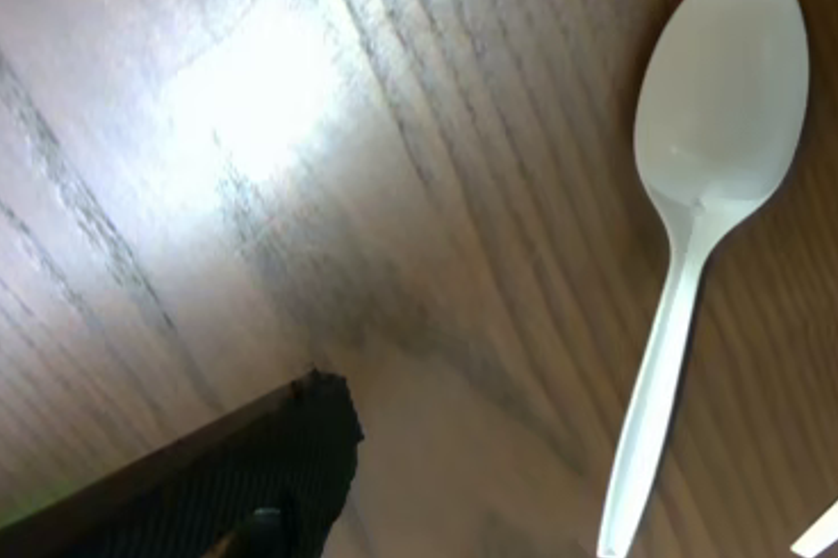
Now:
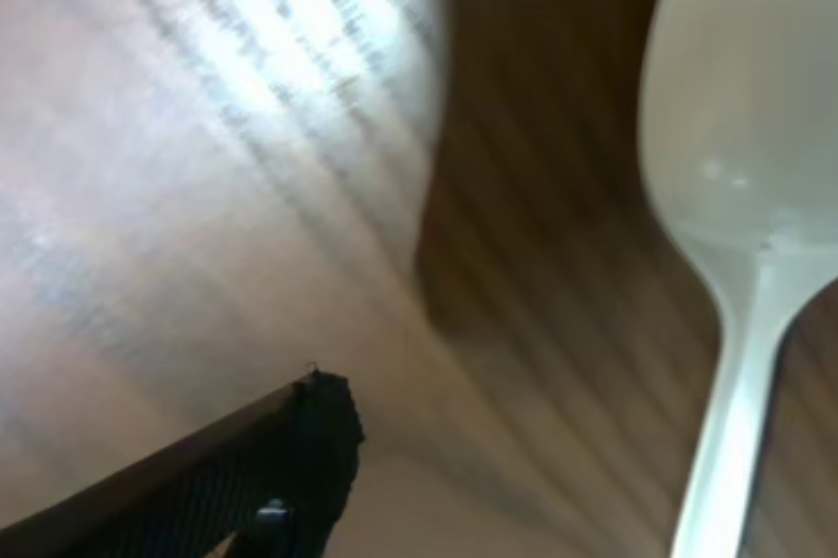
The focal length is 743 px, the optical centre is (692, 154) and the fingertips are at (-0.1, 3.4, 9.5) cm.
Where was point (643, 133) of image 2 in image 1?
[636, 127]
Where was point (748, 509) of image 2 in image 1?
[672, 409]
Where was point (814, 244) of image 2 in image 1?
[725, 203]
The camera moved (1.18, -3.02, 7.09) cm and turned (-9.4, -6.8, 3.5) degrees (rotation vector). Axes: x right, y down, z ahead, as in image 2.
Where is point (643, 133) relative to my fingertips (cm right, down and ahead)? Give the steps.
In image 1: (636, 127)
Lens distortion: small
With the camera's turn undone = (636, 127) rotated by (9.4, 6.8, -3.5) degrees = (719, 4)
Parallax in y = 4 - 133 = -129 px
Pixels from centre = 4 - 154 = -150 px
Depth = (focal length × move down - pixels from centre × move ahead) / parallax = (743 × (-3.02) - (-150) × 7.09) / (-129) = (-2243.86 - (-1063.5)) / (-129) = -1180.36 / (-129) = 9.2 cm
Right of the camera = (x - centre x) × depth / focal length = (643 - 692) × 9.2 / 743 = -0.6 cm
Down from the camera = (y - centre y) × depth / focal length = (133 - 154) × 9.2 / 743 = -0.3 cm
From the fingertips = (right, down, depth) - fingertips = (-0.6, -0.3, 9.2) - (-0.1, 3.4, 9.5) = (-0.5, -3.7, -0.3) cm
Between the fingers? no
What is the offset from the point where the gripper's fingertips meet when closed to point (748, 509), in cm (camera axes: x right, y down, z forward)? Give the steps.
In image 1: (672, 409)
Lens distortion: small
With the camera's turn undone = (672, 409) rotated by (9.4, 6.8, -3.5) degrees = (771, 278)
Parallax in y = 278 - 509 = -231 px
Pixels from centre = 278 - 154 = 124 px
Depth = (focal length × move down - pixels from centre × move ahead) / parallax = (743 × (-3.02) - 124 × 7.09) / (-231) = (-2243.86 - 879.16) / (-231) = -3123.02 / (-231) = 13.5 cm
Right of the camera = (x - centre x) × depth / focal length = (748 - 692) × 13.5 / 743 = 1.0 cm
Down from the camera = (y - centre y) × depth / focal length = (509 - 154) × 13.5 / 743 = 6.5 cm
From the fingertips = (right, down, depth) - fingertips = (1.0, 6.5, 13.5) - (-0.1, 3.4, 9.5) = (1.1, 3.1, 4.0) cm
Between the fingers? no
